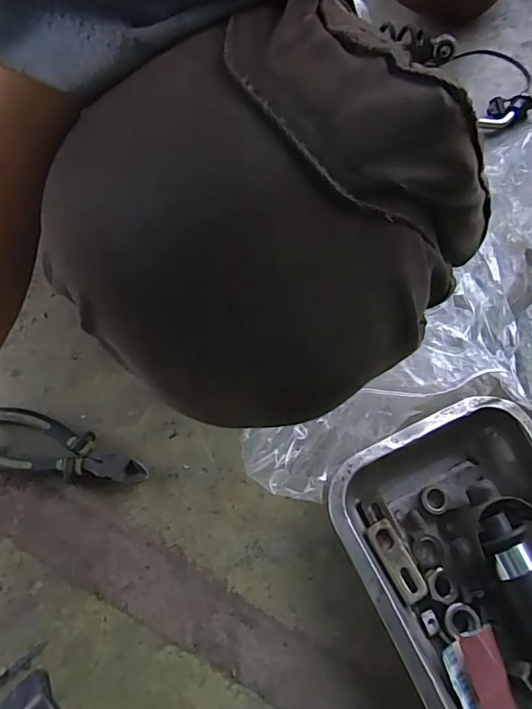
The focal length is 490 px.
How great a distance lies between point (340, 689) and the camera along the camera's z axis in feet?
1.237

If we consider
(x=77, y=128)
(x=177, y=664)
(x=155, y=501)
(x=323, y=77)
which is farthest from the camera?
(x=155, y=501)

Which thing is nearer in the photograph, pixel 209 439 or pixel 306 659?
pixel 306 659

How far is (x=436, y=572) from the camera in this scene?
393 millimetres

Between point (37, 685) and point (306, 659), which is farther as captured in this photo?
point (306, 659)

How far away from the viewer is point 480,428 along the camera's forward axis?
42.6cm

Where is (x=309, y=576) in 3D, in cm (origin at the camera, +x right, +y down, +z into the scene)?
(3.6, 17.8, 40.4)

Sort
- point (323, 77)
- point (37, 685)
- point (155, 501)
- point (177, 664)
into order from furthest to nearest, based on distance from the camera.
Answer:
1. point (155, 501)
2. point (177, 664)
3. point (37, 685)
4. point (323, 77)

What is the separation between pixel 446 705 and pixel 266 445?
0.699 feet

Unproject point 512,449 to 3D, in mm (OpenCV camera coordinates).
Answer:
(211, 80, 412)

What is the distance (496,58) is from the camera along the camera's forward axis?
2.246 ft

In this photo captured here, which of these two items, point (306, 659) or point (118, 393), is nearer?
point (306, 659)

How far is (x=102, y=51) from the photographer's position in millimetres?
121

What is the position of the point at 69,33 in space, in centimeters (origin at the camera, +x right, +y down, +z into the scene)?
(-4.9, -8.1, 12.1)

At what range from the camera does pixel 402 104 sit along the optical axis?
101 mm

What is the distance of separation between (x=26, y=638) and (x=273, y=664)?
7.33 inches

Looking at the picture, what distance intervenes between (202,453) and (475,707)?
0.891 feet

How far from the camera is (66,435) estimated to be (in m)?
0.432

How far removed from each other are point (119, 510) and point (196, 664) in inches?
5.06

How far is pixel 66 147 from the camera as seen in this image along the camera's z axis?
143 mm

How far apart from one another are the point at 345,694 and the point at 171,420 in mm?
251

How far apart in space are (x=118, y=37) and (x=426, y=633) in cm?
42.0

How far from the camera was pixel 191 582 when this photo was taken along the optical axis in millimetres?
401
